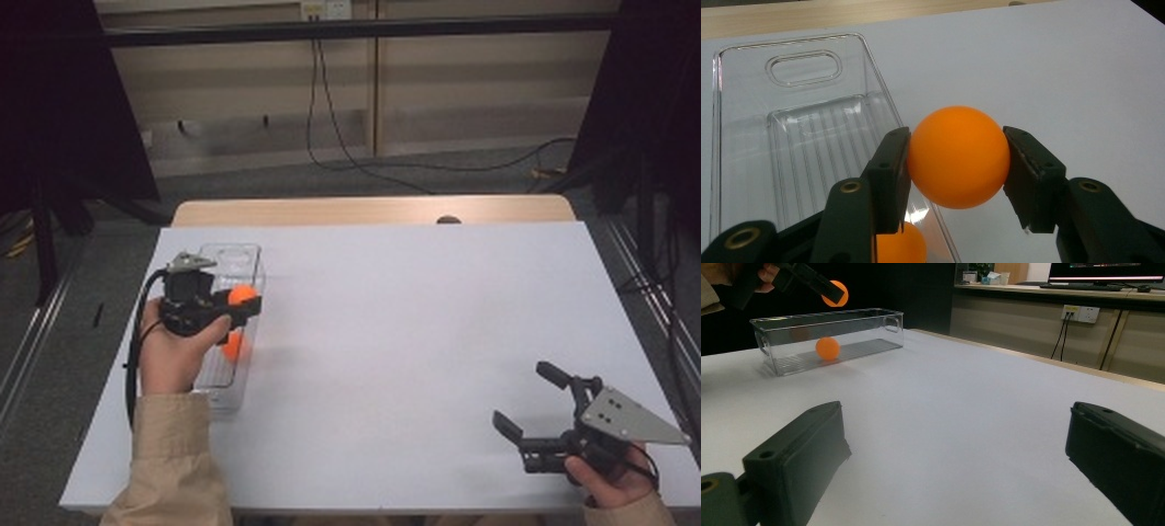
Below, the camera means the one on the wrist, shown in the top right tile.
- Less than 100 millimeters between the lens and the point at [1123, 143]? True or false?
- False
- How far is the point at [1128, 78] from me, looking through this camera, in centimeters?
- That's 34.6 centimeters.
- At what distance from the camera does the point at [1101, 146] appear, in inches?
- Estimated at 10.5 inches.
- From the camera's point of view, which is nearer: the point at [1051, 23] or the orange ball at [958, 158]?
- The orange ball at [958, 158] is closer.
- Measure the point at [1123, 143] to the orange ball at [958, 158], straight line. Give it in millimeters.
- approx 298 millimeters
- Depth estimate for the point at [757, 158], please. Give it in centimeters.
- I'd say 19.7 centimeters.
